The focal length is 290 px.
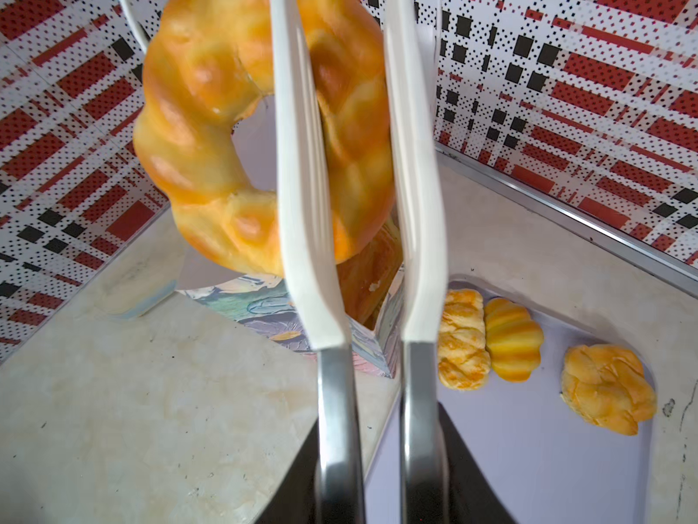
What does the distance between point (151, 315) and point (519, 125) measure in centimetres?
59.9

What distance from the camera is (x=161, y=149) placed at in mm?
107

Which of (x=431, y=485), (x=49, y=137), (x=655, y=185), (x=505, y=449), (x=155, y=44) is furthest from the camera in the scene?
(x=49, y=137)

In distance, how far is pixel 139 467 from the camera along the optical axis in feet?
1.255

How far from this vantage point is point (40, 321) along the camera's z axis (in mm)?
536

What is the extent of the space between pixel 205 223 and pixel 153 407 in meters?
0.399

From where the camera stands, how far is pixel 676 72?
253 mm

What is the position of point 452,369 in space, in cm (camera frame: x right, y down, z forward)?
(11.7, 11.3, 32.2)

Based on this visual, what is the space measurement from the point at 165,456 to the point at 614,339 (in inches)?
22.44

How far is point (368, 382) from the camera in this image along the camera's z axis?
14.66 inches

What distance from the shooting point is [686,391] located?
0.307 m

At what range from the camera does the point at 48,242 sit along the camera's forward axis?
486 mm

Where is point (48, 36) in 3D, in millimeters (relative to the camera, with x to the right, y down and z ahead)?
(-351, -248, 379)

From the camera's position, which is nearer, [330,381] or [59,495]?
[330,381]

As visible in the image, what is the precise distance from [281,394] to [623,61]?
0.524 m

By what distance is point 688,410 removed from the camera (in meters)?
0.300

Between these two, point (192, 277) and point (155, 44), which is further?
point (192, 277)
